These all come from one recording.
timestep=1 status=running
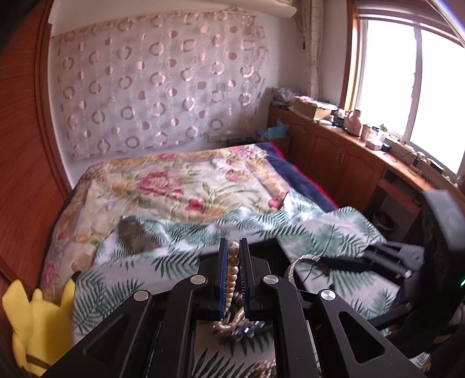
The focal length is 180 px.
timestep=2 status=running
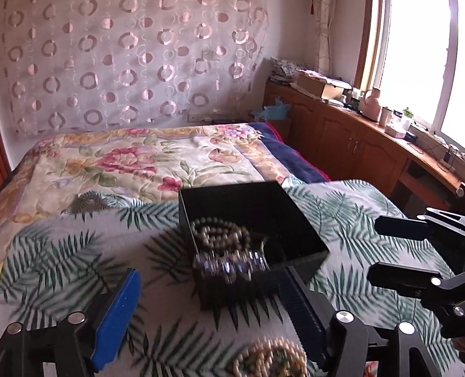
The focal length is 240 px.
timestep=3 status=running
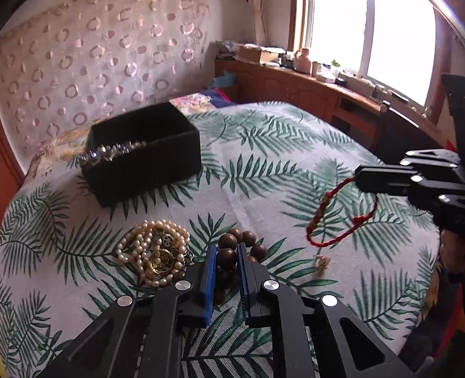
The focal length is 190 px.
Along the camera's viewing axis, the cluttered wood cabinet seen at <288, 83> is 50.8 inches out.
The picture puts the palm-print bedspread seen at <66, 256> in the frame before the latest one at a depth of 8.6 inches.
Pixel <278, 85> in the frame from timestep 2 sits 78.3 inches from the camera.
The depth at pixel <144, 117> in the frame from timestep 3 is 9.8 inches.
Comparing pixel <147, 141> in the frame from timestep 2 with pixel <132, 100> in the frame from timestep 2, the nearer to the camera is pixel <147, 141> in the frame from timestep 2.
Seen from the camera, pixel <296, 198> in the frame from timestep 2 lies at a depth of 14.9 inches.
